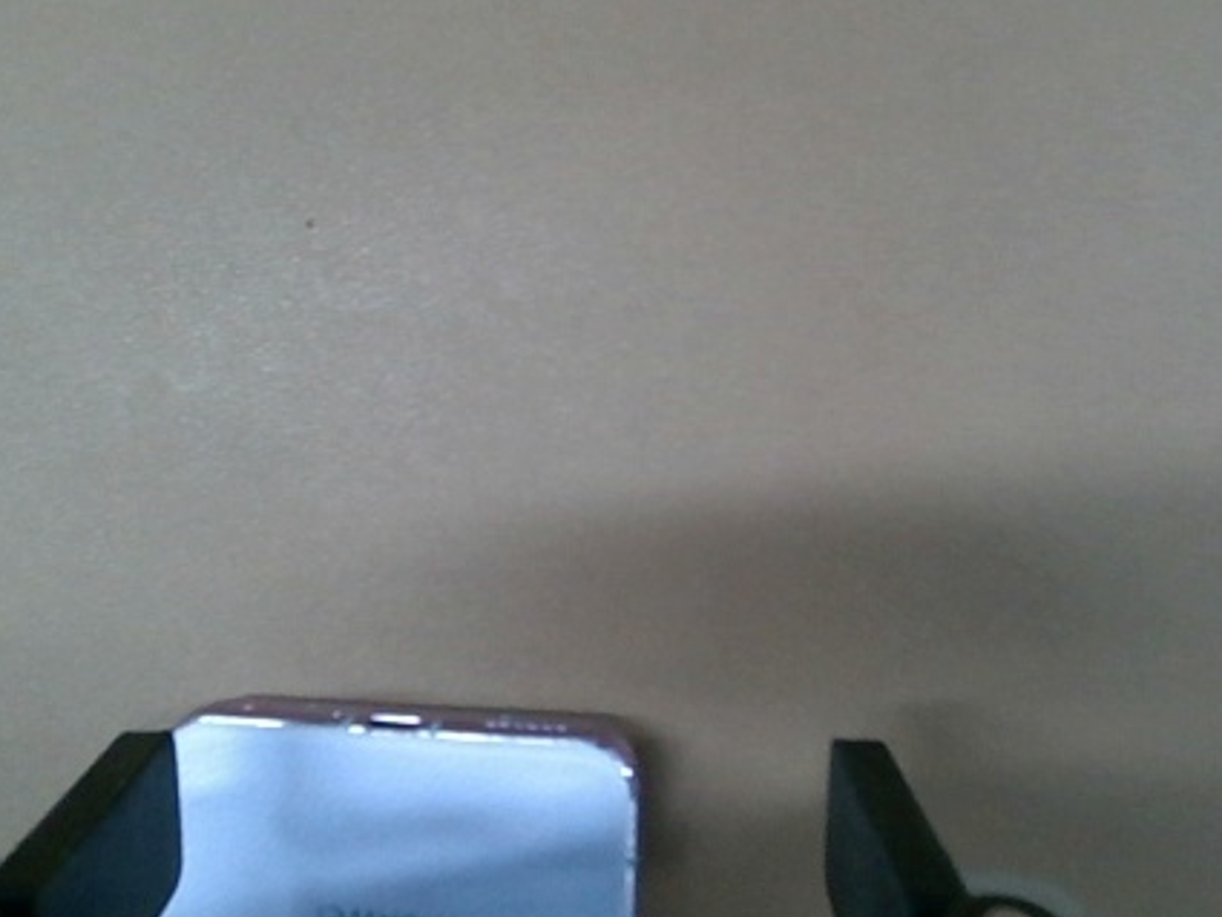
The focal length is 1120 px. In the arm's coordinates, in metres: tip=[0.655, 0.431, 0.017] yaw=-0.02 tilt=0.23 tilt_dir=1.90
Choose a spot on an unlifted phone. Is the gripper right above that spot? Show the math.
Unlifted phone: pixel (395, 878)
Spot straight below the gripper: (519, 760)
Offset right in the image ~ -0.019 m
Offset up in the image ~ -0.017 m
Image right, in the arm's axes = (cos(yaw), sin(yaw)) = (cos(-0.02), sin(-0.02)) = (1.000, -0.020)
Image up, in the arm's axes = (-sin(yaw), cos(yaw)) = (0.020, 1.000)
Move = offset right * image right + offset up * image up = -0.019 * (1.000, -0.020) + (-0.017) * (0.020, 1.000) = (-0.019, -0.017) m
Goal = tip + move = (0.655, 0.431) + (-0.019, -0.017) = (0.636, 0.414) m
Distance to move = sqrt((-0.019)**2 + (-0.017)**2) = 0.025 m
Lined up (within 0.02 m)? 0.025 >= 0.02, so no
